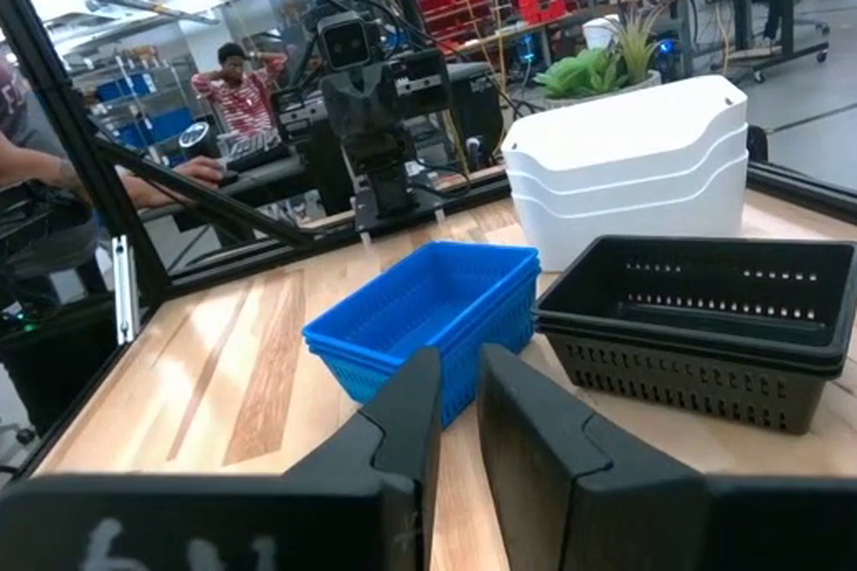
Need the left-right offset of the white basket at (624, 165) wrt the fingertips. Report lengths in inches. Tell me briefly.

It comes to 6.4 in right.

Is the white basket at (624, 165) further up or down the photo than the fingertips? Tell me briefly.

The white basket at (624, 165) is further up in the photo.

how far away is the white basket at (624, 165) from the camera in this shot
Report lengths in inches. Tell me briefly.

The depth is 17.7 in.

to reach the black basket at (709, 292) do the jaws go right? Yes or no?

Yes

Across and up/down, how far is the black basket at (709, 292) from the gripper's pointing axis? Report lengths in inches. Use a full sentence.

It's 7.4 in right and 3.2 in down in the gripper's frame.

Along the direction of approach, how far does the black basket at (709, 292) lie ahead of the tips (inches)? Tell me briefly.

Around 9.5 in forward.

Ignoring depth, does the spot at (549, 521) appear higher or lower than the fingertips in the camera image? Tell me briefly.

In the camera image, the spot at (549, 521) appears lower than the fingertips.

